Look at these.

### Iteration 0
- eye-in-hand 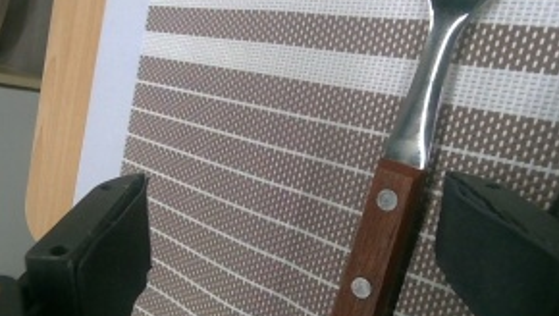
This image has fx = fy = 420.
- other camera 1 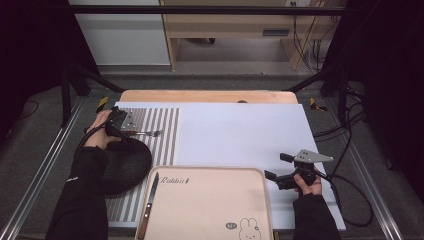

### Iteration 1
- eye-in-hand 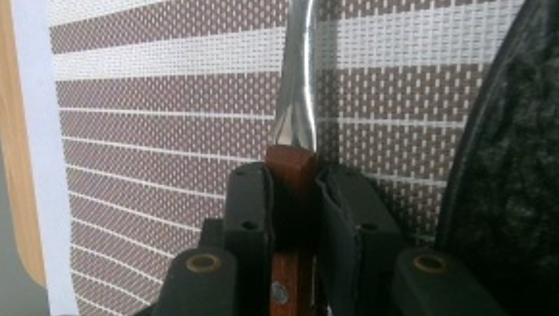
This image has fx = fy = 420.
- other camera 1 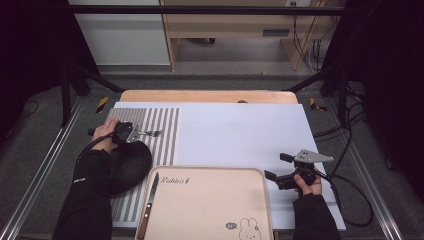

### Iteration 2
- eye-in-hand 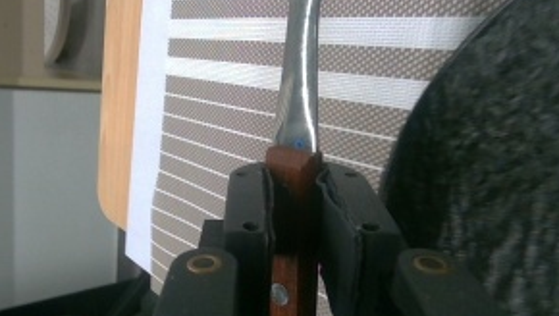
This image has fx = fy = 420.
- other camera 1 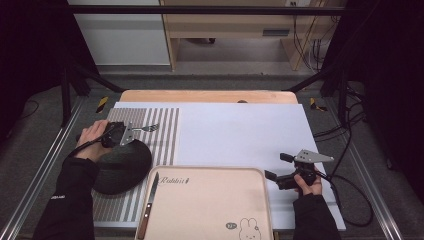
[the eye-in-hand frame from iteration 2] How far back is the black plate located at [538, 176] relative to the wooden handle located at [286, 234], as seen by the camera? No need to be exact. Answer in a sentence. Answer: That's about 0.03 m.
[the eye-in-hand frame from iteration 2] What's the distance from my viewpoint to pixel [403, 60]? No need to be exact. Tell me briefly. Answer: Depth: 0.16 m.
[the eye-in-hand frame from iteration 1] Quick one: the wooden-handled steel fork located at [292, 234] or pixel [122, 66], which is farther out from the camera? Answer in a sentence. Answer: I'd go with pixel [122, 66].
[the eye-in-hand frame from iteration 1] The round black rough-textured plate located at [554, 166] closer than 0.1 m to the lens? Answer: yes
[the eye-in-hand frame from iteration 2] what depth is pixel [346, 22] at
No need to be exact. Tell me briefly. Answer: About 0.18 m from the camera.
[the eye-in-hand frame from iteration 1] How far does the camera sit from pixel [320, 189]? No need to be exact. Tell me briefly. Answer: Close to 0.09 m.
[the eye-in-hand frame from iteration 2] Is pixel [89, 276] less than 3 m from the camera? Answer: yes
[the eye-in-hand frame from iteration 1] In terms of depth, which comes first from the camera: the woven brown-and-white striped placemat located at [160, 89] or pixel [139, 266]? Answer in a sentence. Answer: The woven brown-and-white striped placemat located at [160, 89] is in front.
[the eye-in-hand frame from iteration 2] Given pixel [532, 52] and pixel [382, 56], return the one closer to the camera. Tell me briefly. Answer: Pixel [532, 52], by the look of it.
